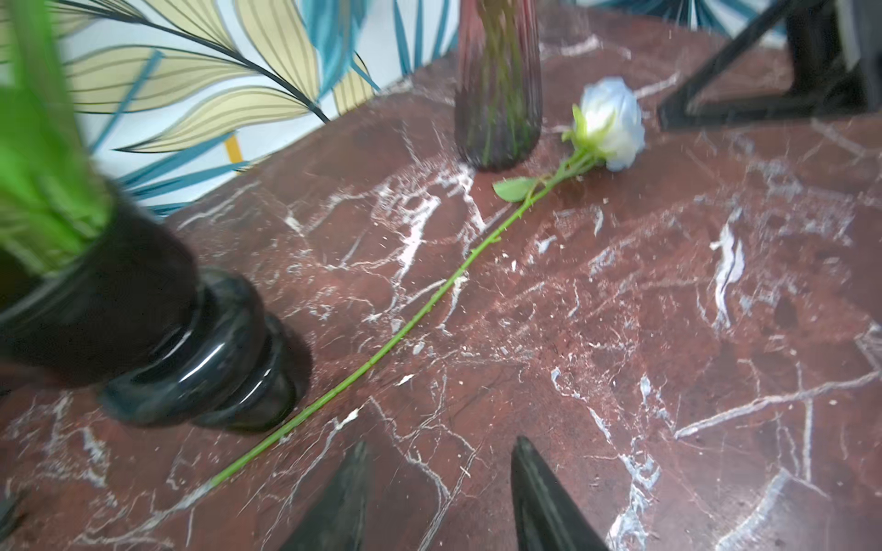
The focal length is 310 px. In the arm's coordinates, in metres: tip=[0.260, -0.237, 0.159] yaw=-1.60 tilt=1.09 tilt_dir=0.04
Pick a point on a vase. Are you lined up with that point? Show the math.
Vase: pixel (497, 111)
Spot straight below the gripper: (468, 483)
Error right in the image: about 0.052 m
Error up in the image: about 0.301 m
Image right, in the arm's axes = (cos(yaw), sin(yaw)) = (cos(-1.60), sin(-1.60)) = (-0.029, -1.000)
Image up, in the arm's axes = (-sin(yaw), cos(yaw)) = (1.000, -0.029)
Move = error right * image right + error up * image up = 0.052 * (-0.029, -1.000) + 0.301 * (1.000, -0.029) = (0.299, -0.061) m
Goal = tip + move = (0.260, -0.237) + (0.299, -0.061) = (0.559, -0.298) m
Length of the move = sqrt(0.299^2 + (-0.061)^2) = 0.305 m
Lined up (within 0.02 m)? 0.305 >= 0.02, so no
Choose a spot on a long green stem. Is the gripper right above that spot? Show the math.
Long green stem: pixel (577, 163)
Spot straight below the gripper: (468, 483)
Error right in the image: about 0.139 m
Error up in the image: about 0.279 m
Image right, in the arm's axes = (cos(yaw), sin(yaw)) = (cos(-1.60), sin(-1.60)) = (-0.029, -1.000)
Image up, in the arm's axes = (-sin(yaw), cos(yaw)) = (1.000, -0.029)
Move = error right * image right + error up * image up = 0.139 * (-0.029, -1.000) + 0.279 * (1.000, -0.029) = (0.275, -0.147) m
Goal = tip + move = (0.260, -0.237) + (0.275, -0.147) = (0.535, -0.384) m
Length of the move = sqrt(0.275^2 + (-0.147)^2) = 0.312 m
Lined up (within 0.02 m)? 0.312 >= 0.02, so no
